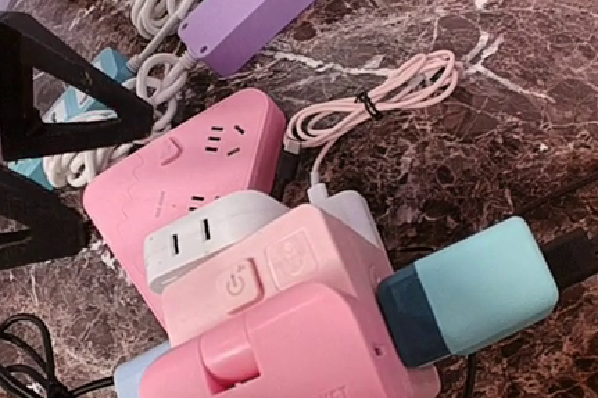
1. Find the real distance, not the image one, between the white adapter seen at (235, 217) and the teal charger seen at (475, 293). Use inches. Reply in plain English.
The real-world distance between the white adapter seen at (235, 217) and the teal charger seen at (475, 293) is approximately 3 inches.
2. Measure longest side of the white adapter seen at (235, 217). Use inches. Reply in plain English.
Lengthwise, the white adapter seen at (235, 217) comes in at around 2 inches.
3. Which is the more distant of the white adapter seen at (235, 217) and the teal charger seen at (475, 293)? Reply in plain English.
Between the white adapter seen at (235, 217) and the teal charger seen at (475, 293), the greater distance from the camera belongs to the white adapter.
